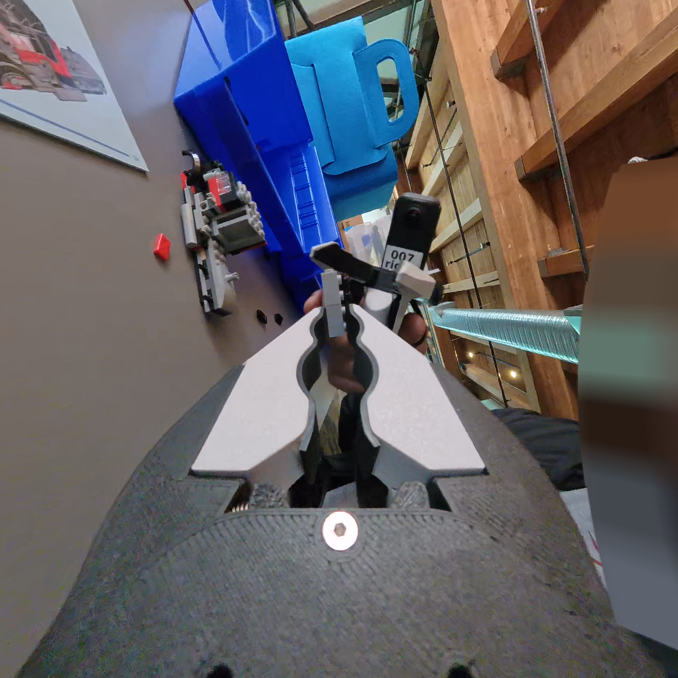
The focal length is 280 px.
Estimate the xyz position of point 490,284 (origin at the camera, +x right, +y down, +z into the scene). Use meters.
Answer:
(2.444, -0.885, 4.584)

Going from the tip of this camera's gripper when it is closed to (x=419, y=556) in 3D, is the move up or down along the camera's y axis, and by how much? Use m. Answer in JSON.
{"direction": "down", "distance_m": 0.052}

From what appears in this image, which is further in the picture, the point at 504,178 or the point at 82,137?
the point at 504,178

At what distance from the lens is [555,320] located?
2521 mm

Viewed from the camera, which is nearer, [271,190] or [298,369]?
[298,369]

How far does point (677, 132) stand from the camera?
2.048 m

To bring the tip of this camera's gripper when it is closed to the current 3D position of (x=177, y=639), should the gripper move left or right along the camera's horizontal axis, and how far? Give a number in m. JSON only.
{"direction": "left", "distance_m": 0.023}

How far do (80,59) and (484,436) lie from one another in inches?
10.19

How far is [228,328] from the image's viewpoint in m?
0.232

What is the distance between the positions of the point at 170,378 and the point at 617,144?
3825mm

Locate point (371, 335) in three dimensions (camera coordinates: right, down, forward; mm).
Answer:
(12, -1, 109)

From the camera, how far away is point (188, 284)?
0.194m

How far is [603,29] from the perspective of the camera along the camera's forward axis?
7.682 ft

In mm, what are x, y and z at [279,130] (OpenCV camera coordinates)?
(-106, -370, 504)

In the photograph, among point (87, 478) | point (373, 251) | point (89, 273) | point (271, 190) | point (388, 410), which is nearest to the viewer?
point (388, 410)

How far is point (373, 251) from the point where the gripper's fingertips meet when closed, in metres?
1.809

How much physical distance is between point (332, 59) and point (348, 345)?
0.645 metres

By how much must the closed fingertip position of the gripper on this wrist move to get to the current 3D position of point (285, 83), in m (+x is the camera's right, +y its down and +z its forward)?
(-0.085, -0.389, 0.299)

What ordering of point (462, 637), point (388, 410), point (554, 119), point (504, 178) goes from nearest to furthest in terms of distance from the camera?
point (462, 637), point (388, 410), point (554, 119), point (504, 178)

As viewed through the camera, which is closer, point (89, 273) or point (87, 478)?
point (87, 478)

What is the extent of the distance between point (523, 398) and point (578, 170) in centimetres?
330.9

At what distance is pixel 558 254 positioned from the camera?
3360mm

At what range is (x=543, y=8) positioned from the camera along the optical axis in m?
2.299

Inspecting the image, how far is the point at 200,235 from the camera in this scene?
0.208 metres

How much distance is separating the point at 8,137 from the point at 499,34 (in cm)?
511.7

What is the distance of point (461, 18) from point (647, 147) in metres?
2.664

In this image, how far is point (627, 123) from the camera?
2.352m
